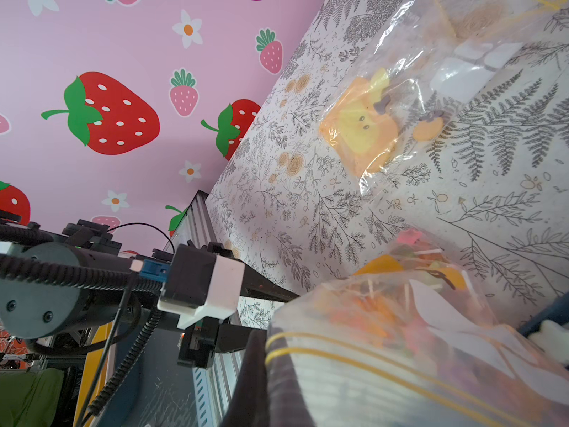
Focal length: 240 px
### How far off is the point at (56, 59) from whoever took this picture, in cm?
Approx. 43.0 cm

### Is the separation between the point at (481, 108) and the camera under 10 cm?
Nope

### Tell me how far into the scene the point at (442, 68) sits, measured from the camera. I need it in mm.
Approx. 285 mm

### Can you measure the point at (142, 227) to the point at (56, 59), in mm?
Approx. 410 mm

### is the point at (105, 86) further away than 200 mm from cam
Yep

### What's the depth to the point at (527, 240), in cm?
Approx. 19.2 cm

